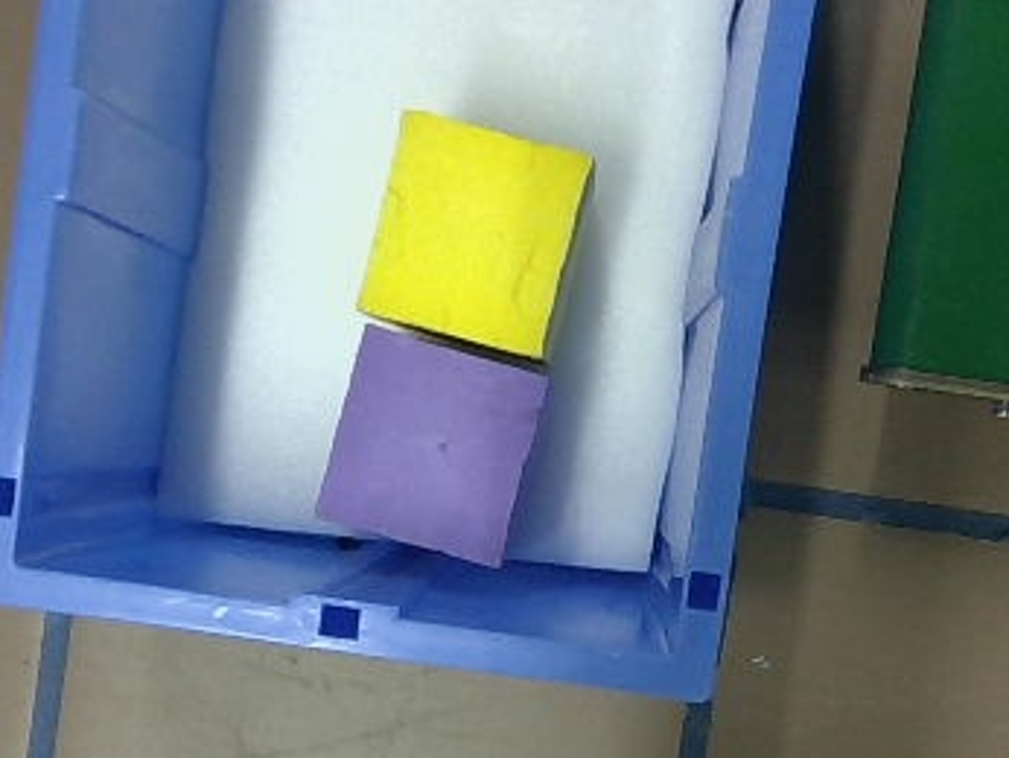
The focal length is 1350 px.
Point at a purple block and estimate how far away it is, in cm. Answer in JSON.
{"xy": [433, 432], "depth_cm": 40.6}
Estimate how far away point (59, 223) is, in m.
0.362
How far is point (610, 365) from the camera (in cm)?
46.2
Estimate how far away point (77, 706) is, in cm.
50.3
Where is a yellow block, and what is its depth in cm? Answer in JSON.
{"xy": [479, 214], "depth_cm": 40.5}
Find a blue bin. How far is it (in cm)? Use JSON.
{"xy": [77, 540], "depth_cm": 40.0}
